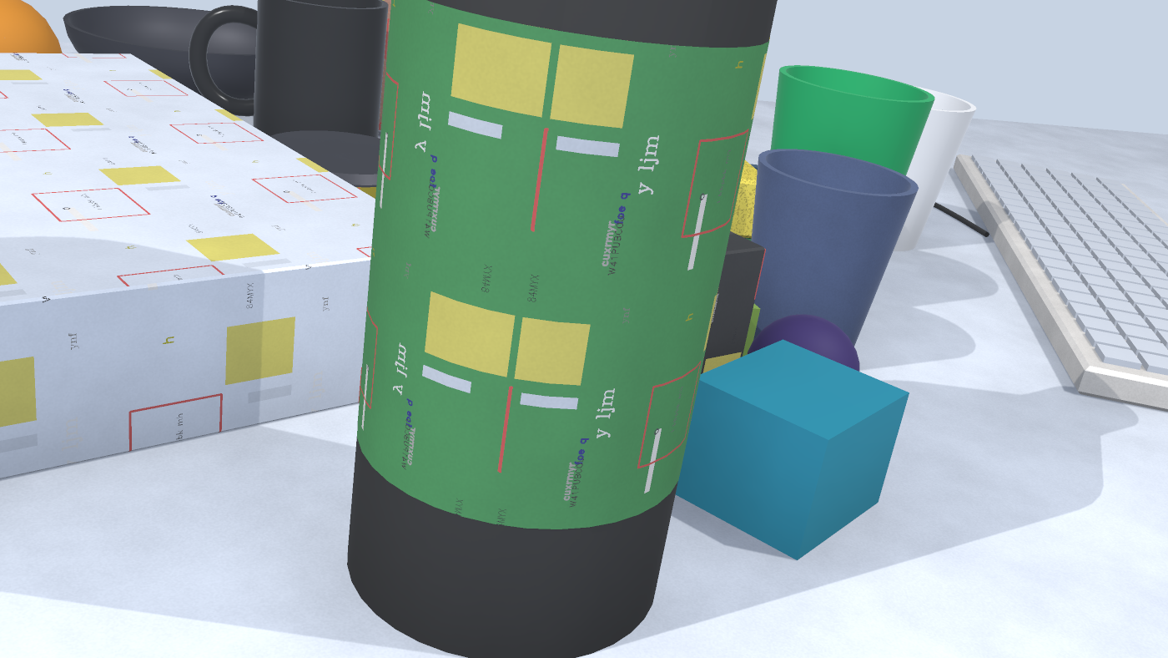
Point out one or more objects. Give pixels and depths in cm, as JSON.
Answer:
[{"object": "mug", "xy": [304, 64], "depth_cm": 63.4}, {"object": "cup", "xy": [825, 234], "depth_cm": 45.2}]

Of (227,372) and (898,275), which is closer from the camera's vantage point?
(227,372)

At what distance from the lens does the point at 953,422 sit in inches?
18.12

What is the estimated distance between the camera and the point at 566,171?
0.237 metres

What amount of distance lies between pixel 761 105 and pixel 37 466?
32.12 inches

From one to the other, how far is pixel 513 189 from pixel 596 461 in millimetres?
69

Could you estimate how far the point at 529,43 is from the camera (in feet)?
0.748

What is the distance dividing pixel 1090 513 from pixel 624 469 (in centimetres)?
21.9

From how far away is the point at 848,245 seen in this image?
0.453 metres

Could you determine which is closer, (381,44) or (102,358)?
(102,358)

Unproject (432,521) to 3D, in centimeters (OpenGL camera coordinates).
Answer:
(-3.6, -4.6, -27.4)

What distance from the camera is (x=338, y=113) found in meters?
0.649

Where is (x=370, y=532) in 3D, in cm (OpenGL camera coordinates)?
(-5.5, -5.2, -29.2)

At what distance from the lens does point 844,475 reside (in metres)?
0.354

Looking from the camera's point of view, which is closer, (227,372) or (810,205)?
(227,372)

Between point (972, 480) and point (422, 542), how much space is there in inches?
8.94

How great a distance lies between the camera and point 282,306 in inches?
14.34

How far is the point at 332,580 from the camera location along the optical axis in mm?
306
